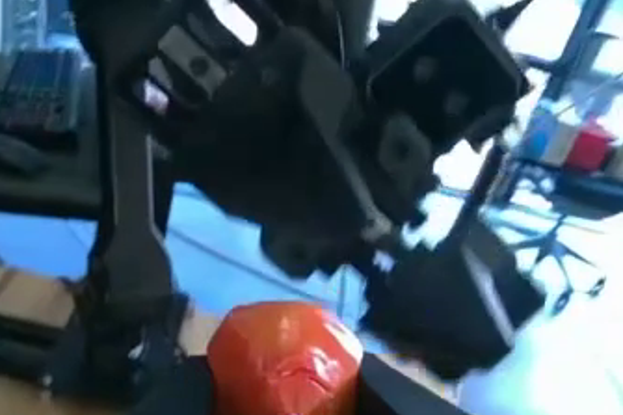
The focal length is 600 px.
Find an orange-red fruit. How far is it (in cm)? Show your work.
Location: (283, 389)
Opposite edges: (212, 385), (356, 404)
Apparent size = √((356 - 212)² + (404 - 385)²) = 145 px
True size ≈ 2.2 cm
Depth = focal length × true size / apparent size = 600 × 2.2 / 145 = 9.1 cm
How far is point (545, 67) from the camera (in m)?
3.321
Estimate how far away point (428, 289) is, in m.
0.197
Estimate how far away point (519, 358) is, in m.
2.468
